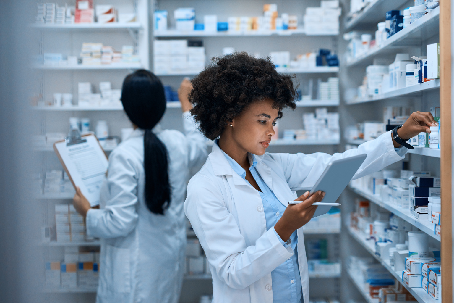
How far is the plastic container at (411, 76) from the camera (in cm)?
167.1
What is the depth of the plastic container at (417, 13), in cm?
157.6
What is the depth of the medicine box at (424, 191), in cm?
159.5
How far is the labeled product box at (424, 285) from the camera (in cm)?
153.6
